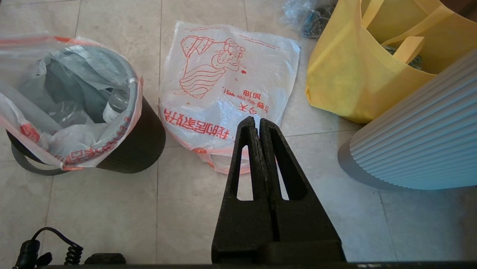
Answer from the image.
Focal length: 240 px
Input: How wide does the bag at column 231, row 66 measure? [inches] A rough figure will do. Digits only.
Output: 14
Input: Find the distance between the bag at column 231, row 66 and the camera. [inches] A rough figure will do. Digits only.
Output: 25
